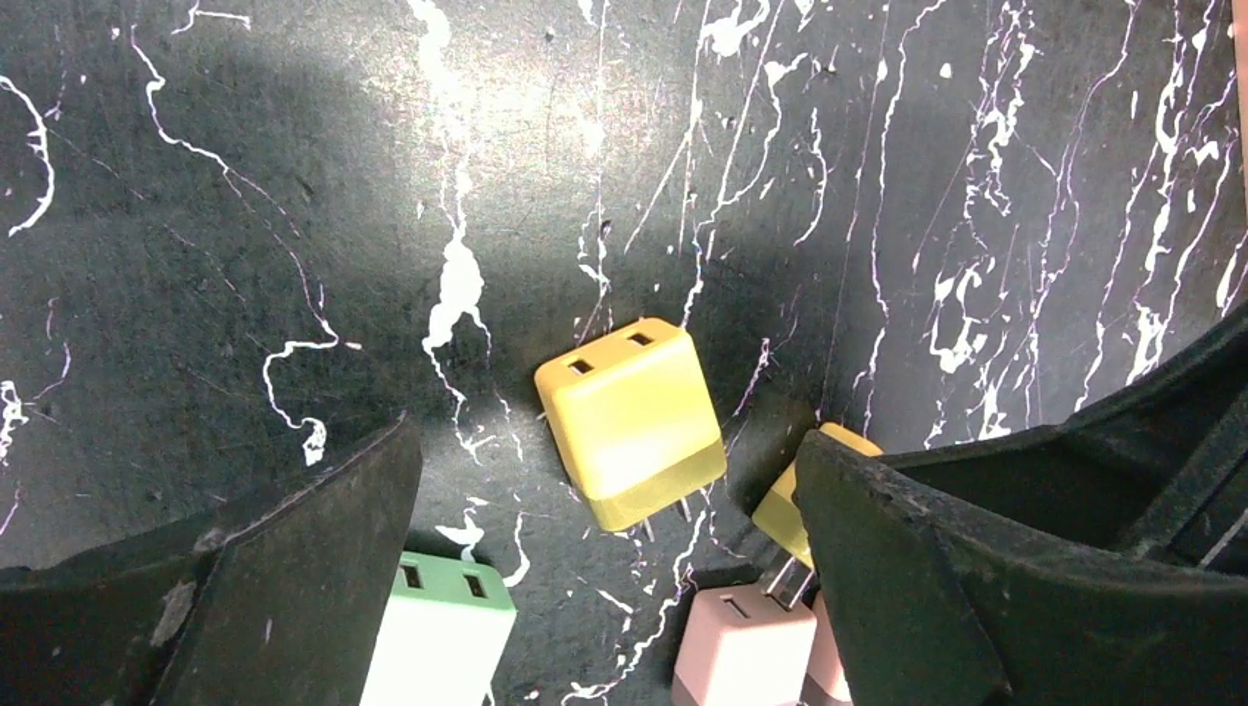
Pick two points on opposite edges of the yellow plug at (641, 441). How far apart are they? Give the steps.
Physical span ~ 4.9 cm
Edges: (604, 337), (664, 506)
Apparent span = sqrt((664 - 604)**2 + (506 - 337)**2) = 179 px
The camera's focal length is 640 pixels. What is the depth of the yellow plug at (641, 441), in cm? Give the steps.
Depth = focal length * physical span / apparent span = 640 * 4.9 / 179 = 17.5 cm
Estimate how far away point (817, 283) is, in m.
0.206
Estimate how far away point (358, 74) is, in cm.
13.8
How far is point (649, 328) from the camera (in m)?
0.176
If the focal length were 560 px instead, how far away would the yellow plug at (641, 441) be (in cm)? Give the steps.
Depth = focal length * physical span / apparent span = 560 * 4.9 / 179 = 15.3 cm
